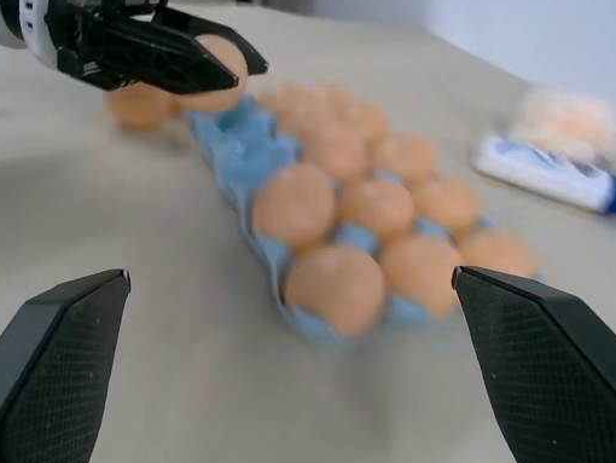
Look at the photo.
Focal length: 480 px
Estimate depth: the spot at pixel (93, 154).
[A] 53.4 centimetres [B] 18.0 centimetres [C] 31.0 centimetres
C

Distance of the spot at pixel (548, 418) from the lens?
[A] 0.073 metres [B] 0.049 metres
A

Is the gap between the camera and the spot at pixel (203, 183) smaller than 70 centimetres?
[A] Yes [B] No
A

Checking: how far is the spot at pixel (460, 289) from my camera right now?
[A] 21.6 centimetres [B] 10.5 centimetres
B

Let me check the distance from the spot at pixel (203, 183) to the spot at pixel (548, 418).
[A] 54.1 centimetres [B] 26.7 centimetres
B

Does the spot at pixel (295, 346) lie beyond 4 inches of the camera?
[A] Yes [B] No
A

